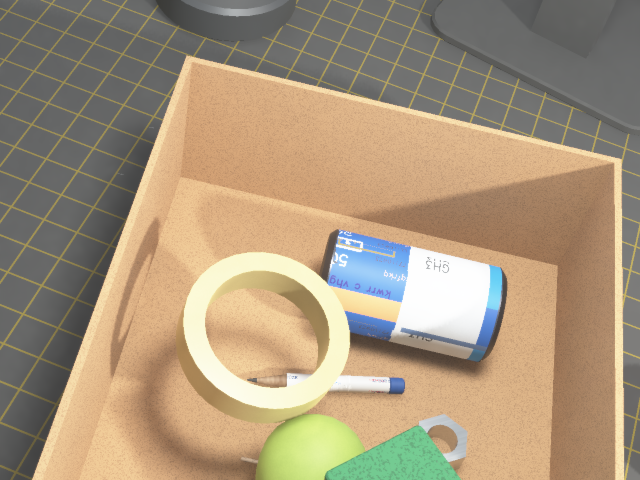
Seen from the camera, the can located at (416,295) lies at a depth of 72.7 centimeters.
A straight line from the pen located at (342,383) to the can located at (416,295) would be 7.6 centimeters long.
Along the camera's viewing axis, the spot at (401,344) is 77.5 centimeters out.
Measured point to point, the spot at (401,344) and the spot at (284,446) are 16.2 centimeters apart.
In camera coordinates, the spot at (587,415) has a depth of 67.9 centimeters.
